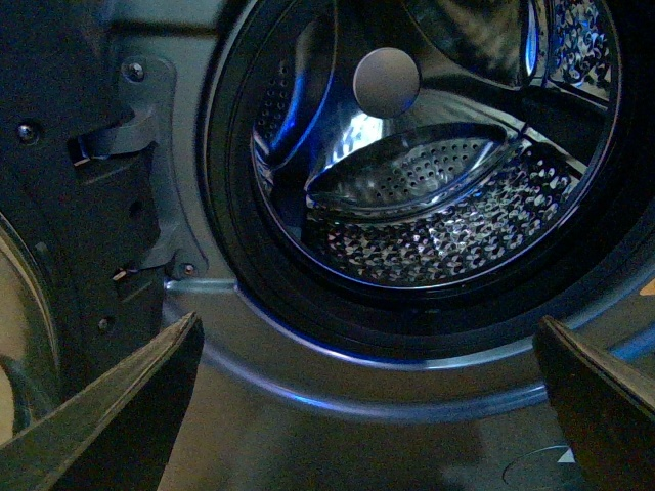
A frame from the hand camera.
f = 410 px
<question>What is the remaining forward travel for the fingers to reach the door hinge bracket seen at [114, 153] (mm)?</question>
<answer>155 mm</answer>
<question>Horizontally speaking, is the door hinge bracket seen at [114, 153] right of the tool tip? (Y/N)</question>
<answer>N</answer>
